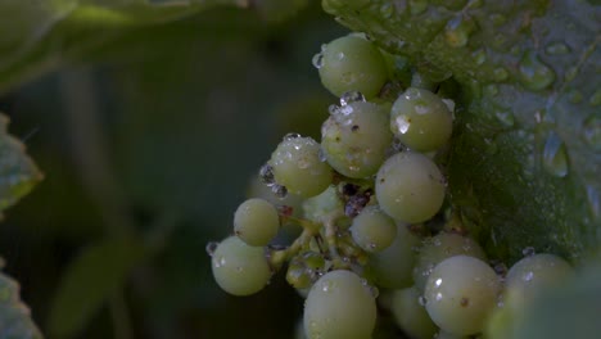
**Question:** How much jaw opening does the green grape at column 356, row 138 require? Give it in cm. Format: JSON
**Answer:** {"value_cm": 1.2}

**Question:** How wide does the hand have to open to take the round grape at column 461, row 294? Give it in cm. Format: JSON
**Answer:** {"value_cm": 1.2}

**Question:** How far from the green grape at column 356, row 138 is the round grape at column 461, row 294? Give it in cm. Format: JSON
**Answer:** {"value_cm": 3.2}

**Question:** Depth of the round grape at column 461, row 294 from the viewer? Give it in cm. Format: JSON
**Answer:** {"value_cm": 21.9}

